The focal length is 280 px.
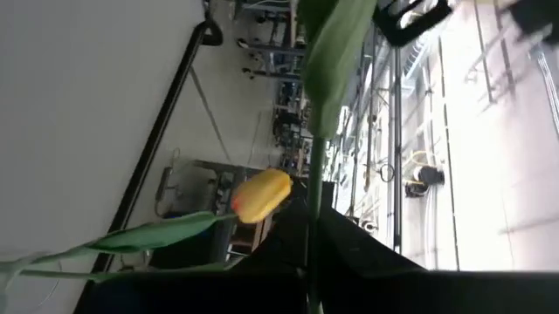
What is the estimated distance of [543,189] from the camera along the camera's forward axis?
2696 mm

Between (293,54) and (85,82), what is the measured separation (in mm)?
3590

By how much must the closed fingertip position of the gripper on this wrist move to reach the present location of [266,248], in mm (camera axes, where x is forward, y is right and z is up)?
(-43, -14, -2)

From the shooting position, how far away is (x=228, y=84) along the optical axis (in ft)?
11.735

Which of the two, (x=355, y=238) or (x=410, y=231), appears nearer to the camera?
(x=355, y=238)

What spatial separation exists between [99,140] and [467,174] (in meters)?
4.253

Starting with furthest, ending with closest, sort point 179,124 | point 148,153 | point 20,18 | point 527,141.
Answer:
point 527,141, point 179,124, point 148,153, point 20,18

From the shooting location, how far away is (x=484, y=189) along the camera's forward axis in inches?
133.40

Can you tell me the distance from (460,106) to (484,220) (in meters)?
1.603

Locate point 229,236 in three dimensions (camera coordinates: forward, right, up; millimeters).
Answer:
(2527, -463, -704)

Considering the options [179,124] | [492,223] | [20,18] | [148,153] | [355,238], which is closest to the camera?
[355,238]

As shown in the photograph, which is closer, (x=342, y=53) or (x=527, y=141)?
(x=342, y=53)

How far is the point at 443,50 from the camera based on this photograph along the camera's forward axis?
14.606ft

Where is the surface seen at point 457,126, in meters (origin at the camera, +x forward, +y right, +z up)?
(3.991, 2.511, 0.448)

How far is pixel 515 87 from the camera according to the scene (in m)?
3.140

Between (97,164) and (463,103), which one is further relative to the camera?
(463,103)

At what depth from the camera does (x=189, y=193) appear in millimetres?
2913

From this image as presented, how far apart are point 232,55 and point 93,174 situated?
3.388 m

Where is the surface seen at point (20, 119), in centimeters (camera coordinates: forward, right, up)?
(31.2, -29.1, 4.4)

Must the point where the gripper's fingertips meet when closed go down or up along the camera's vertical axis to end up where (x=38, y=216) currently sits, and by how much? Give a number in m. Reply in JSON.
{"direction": "down", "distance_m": 0.056}

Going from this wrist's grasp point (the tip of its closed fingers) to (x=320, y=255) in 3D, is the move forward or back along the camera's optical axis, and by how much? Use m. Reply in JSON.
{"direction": "back", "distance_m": 0.027}

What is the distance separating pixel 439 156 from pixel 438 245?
131.5 centimetres

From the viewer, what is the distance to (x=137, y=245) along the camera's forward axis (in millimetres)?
218

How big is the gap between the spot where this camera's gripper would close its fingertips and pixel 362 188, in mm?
5192

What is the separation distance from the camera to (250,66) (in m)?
4.377

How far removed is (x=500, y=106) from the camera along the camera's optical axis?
330.5 centimetres

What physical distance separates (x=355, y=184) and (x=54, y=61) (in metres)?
5.112
